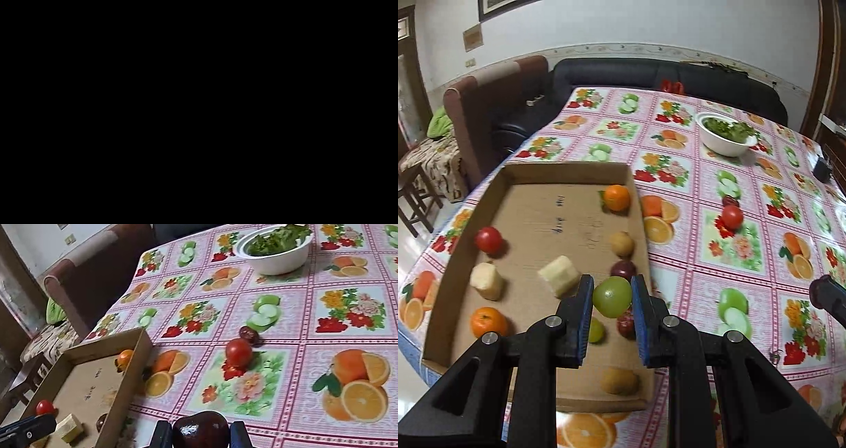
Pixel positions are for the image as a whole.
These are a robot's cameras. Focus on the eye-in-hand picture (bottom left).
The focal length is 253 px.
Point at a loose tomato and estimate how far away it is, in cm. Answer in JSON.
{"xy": [238, 353], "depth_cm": 27.6}
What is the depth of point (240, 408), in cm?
24.8
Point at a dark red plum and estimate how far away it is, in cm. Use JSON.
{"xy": [201, 439], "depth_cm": 11.6}
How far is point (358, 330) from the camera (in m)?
0.248
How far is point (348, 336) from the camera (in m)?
0.250
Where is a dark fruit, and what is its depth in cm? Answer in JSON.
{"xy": [250, 334], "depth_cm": 29.9}
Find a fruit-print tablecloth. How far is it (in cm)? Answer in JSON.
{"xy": [377, 311], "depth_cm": 25.3}
